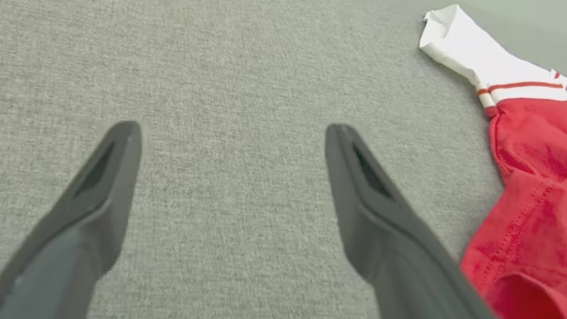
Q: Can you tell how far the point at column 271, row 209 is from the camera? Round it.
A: approximately 0.20 m
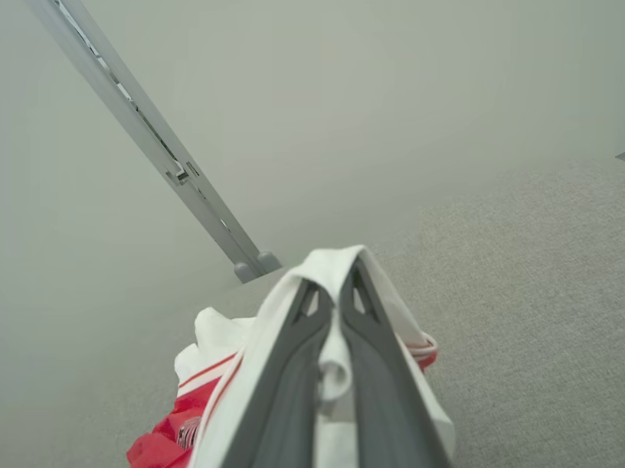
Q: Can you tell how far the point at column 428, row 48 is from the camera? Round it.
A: approximately 0.70 m
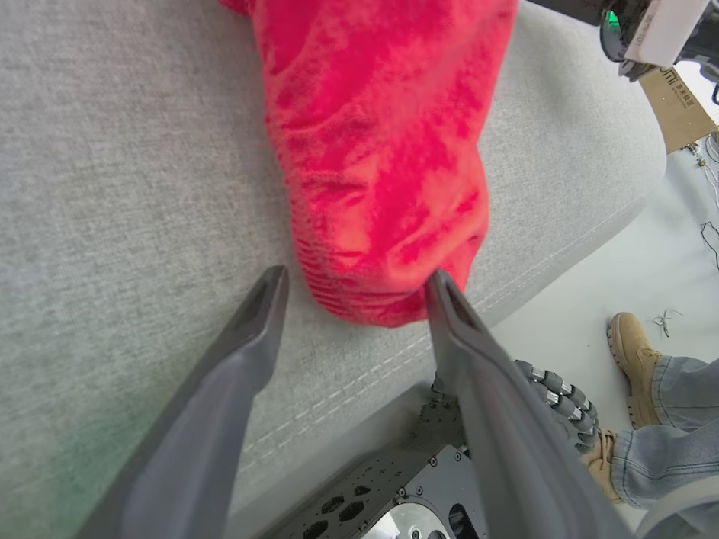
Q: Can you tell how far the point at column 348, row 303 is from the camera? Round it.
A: approximately 0.11 m
